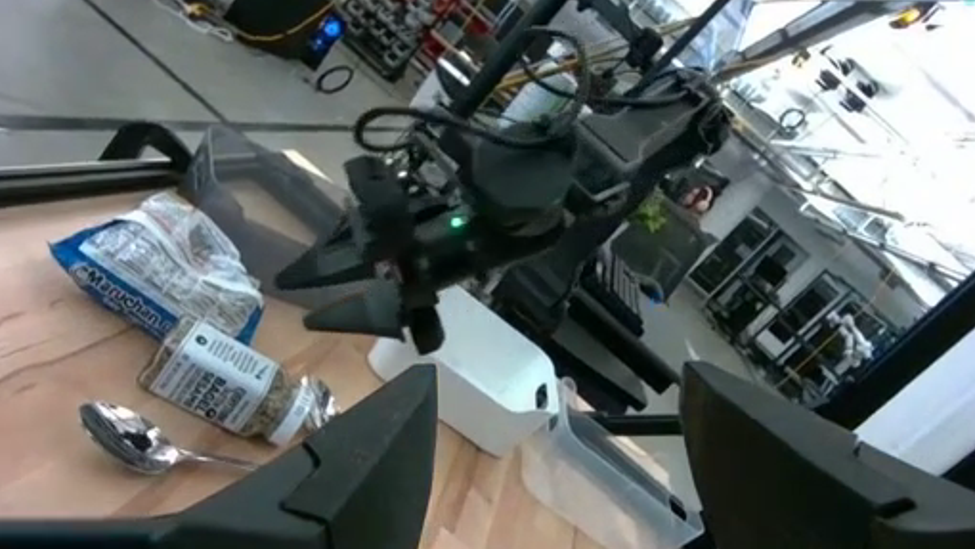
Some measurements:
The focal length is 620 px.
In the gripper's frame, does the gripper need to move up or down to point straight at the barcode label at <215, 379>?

down

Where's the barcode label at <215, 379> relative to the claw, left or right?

left

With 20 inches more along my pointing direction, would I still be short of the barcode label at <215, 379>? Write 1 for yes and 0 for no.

0

